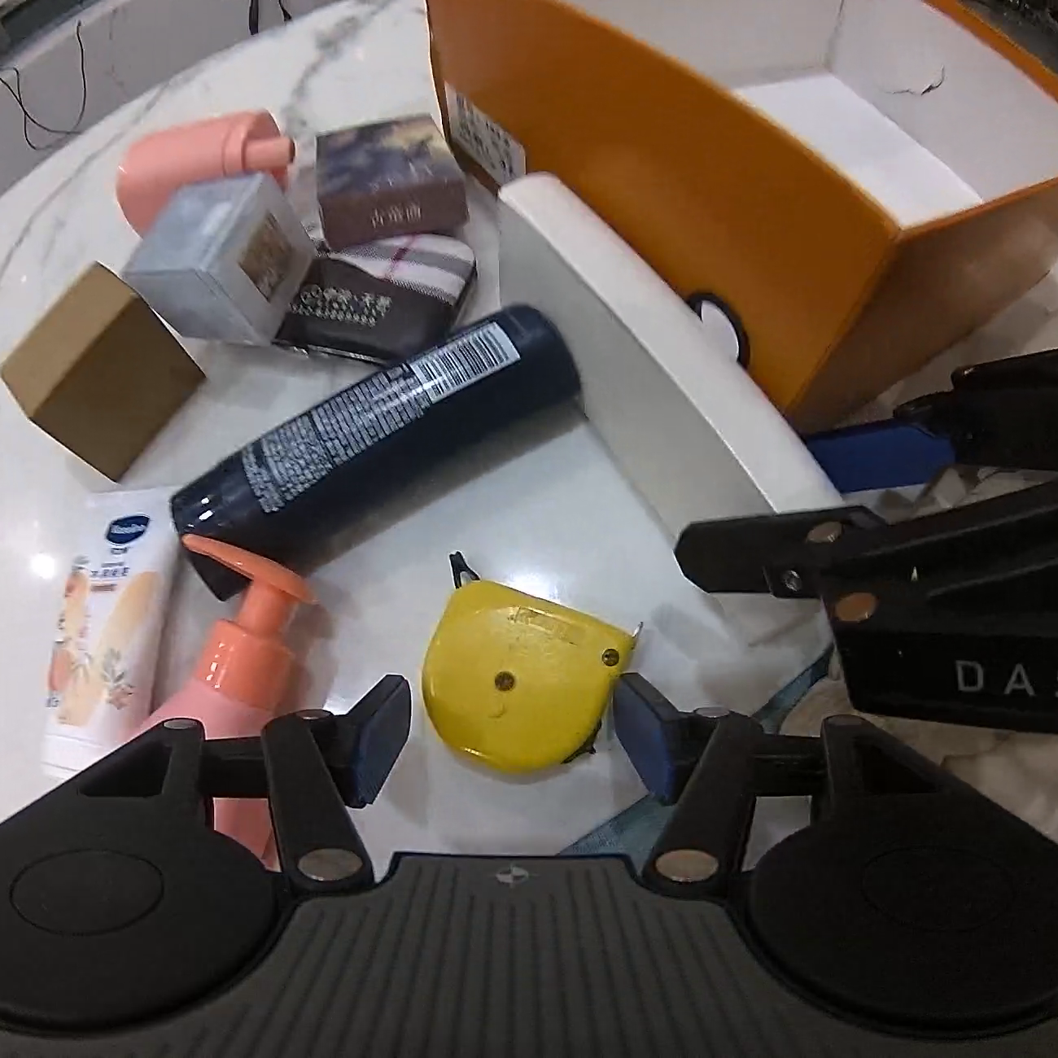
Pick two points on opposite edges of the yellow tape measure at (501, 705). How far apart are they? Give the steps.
Physical size ≈ 4.8 cm
Edges: (478, 763), (545, 601)
Size in pixels = √((545 - 478)² + (763 - 601)²) = 175 px
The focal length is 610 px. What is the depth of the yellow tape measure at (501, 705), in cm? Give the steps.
Distance = focal length × physical size / size in pixels = 610 × 4.8 / 175 = 16.7 cm
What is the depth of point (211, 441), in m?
0.211
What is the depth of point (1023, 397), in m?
0.101
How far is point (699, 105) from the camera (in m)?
0.109
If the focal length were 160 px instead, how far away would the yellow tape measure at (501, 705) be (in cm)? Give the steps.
Distance = focal length × physical size / size in pixels = 160 × 4.8 / 175 = 4.4 cm
